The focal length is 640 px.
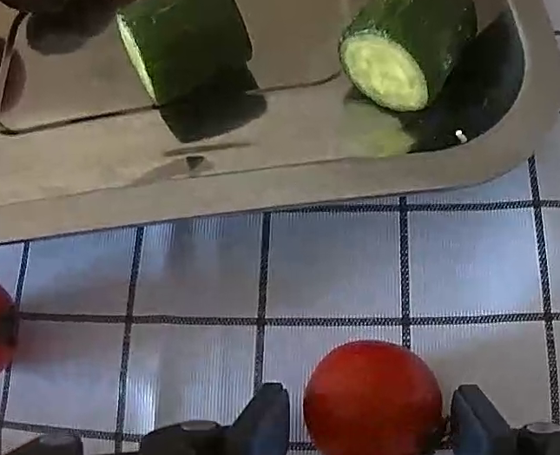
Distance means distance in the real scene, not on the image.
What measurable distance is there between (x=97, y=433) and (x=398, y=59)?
0.141 m

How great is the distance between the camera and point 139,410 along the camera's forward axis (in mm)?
181

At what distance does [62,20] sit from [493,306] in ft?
0.657

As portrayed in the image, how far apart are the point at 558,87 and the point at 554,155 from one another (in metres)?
0.032

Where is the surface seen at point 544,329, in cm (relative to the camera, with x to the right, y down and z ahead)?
(7.5, 2.9, 17.3)

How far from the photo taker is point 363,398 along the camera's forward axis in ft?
0.480

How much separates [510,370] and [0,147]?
0.631ft

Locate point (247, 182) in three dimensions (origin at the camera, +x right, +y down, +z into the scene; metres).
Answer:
(-0.009, -0.012, 0.168)

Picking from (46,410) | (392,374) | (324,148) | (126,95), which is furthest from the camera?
(126,95)

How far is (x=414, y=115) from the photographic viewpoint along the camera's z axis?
0.205 meters

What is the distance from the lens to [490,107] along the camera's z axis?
187 mm

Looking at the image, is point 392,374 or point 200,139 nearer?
point 392,374

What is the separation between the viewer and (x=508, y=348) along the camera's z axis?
172mm

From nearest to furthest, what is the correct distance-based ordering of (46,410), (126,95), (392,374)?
(392,374) < (46,410) < (126,95)

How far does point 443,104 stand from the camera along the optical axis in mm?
204

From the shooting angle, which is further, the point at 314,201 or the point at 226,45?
the point at 226,45

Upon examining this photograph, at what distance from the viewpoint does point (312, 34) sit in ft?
0.744

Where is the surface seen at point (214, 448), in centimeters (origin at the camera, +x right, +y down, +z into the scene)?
(-1.1, 3.3, 9.5)

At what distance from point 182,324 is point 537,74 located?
12.6cm

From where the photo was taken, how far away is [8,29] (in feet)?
0.829

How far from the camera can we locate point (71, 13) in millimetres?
250

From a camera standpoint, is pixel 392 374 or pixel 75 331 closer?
pixel 392 374

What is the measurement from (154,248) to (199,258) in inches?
0.61
